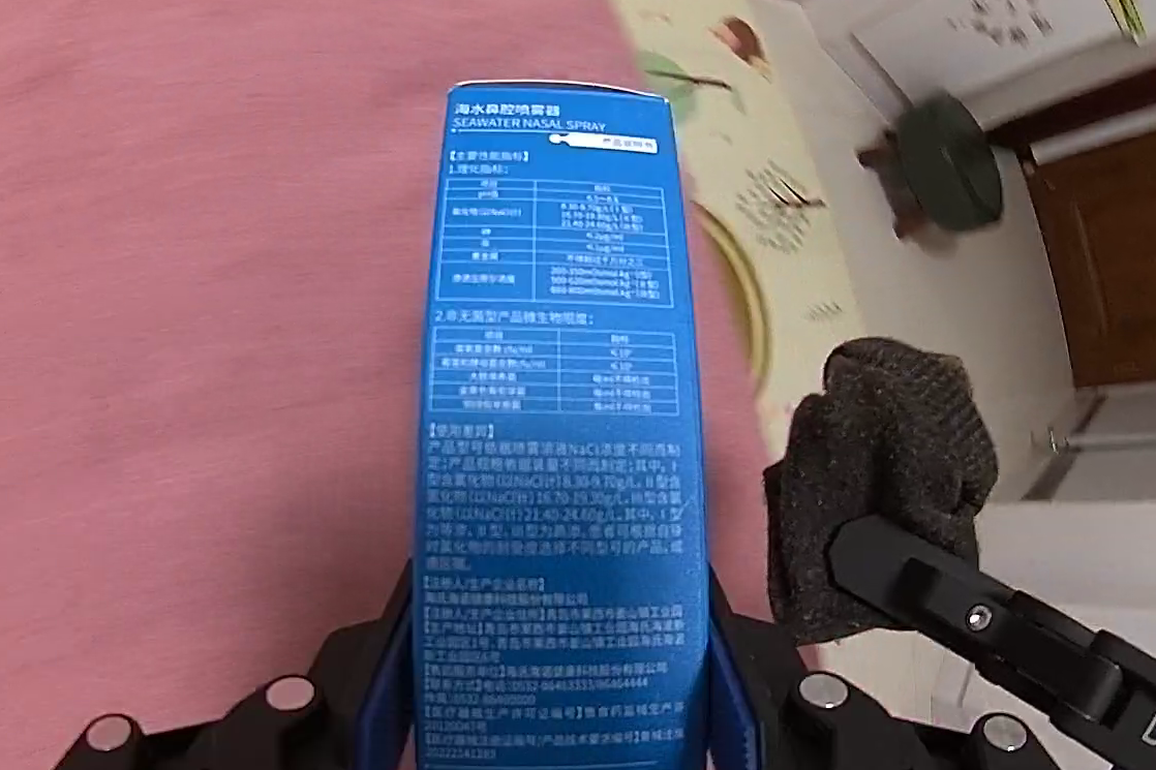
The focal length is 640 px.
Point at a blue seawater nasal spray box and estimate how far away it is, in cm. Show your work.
Position in the image: (561, 552)
Edges: (415, 548), (705, 548)
Apparent span = 705 - 415 = 290 px
True span: about 4.2 cm
Distance from the camera = focal length * true span / apparent span = 640 * 4.2 / 290 = 9.3 cm
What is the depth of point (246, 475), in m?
0.197
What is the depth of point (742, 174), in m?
1.049
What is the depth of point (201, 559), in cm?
18.7
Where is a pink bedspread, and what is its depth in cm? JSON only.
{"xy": [101, 29], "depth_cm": 17.4}
